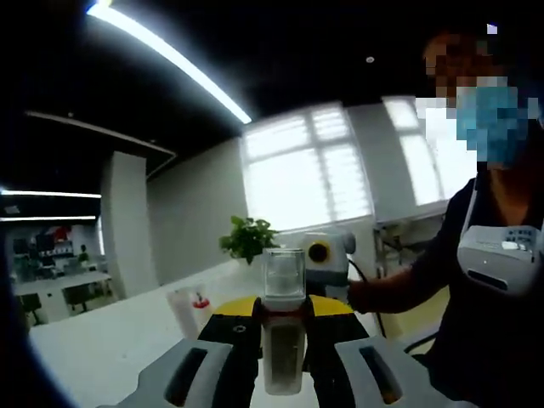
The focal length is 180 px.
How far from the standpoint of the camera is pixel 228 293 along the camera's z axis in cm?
77.4

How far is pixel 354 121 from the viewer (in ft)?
7.28

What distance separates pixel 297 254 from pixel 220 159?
3.02 metres

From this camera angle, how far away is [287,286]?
107 millimetres

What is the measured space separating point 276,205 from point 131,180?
7.816 ft

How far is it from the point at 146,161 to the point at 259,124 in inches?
89.43

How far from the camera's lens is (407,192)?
2.01 metres

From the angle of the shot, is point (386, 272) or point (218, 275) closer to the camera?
point (218, 275)

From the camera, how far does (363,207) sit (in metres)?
2.24

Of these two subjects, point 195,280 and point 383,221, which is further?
point 383,221

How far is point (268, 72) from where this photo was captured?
5.812 ft

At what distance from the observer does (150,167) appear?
9.607 ft

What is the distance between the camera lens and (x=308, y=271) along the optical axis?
0.21 metres

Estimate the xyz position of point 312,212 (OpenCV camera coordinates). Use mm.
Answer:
(431, -28, 2438)

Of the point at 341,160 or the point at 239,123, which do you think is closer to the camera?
the point at 341,160

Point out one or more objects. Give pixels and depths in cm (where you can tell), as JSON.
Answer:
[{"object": "potted plant", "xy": [248, 238], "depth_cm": 99.9}, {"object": "small red-topped bottle", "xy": [201, 302], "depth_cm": 36.6}, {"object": "white table", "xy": [103, 340]}, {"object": "person", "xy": [463, 327]}, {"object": "white bottle", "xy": [283, 348], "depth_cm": 10.0}, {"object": "pale container", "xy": [181, 314], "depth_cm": 28.3}]

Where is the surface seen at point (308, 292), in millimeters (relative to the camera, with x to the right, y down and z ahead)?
(34, 97, 209)

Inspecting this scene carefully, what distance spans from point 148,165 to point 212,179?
160.2 centimetres
